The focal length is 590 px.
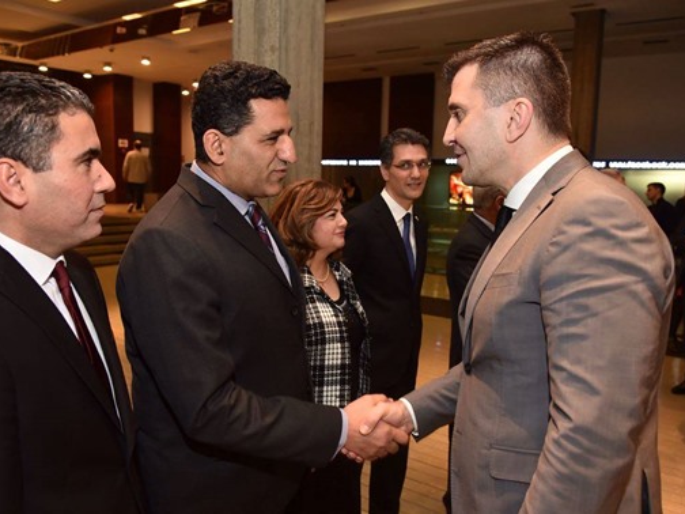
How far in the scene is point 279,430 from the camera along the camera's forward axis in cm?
149

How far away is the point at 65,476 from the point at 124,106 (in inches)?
683

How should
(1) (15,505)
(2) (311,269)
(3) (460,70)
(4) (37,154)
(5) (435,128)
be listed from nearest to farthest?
(1) (15,505)
(4) (37,154)
(3) (460,70)
(2) (311,269)
(5) (435,128)

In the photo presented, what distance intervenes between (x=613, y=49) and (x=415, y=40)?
372 centimetres

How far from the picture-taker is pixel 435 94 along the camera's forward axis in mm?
14160

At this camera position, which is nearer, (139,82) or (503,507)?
(503,507)

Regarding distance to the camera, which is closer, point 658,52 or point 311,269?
point 311,269

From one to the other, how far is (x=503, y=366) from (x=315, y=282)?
1180mm

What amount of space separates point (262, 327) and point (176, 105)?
17.8m

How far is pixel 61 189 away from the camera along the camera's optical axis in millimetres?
1255

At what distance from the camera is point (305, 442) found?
59.9 inches

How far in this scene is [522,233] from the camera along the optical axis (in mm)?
1284

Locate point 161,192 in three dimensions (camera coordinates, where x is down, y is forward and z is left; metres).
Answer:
(-1.98, 17.98, 5.55)

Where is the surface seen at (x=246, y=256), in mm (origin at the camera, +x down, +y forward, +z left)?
(-2, 1570, 256)

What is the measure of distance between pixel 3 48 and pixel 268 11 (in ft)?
43.8

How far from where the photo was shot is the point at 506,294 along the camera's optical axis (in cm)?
124

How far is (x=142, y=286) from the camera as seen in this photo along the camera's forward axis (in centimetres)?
144

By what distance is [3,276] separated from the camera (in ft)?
3.66

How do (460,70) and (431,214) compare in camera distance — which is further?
(431,214)

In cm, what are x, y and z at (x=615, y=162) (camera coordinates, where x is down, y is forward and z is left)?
(-167, 1047, -481)

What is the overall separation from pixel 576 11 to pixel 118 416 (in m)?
9.37

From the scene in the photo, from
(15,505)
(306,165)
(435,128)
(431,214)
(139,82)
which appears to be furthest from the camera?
(139,82)

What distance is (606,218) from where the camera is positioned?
3.69 feet
